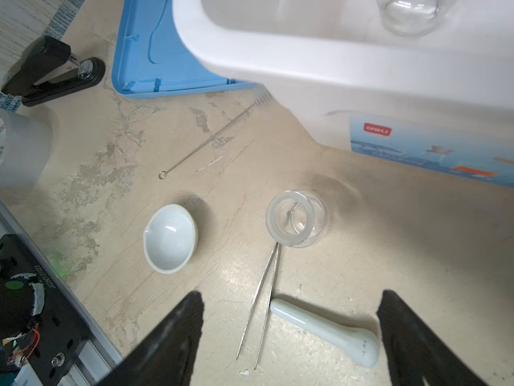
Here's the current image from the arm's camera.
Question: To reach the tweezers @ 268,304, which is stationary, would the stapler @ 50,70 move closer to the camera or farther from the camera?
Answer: closer

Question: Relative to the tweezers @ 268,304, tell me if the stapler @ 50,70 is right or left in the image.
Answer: left

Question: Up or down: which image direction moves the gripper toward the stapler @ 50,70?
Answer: up

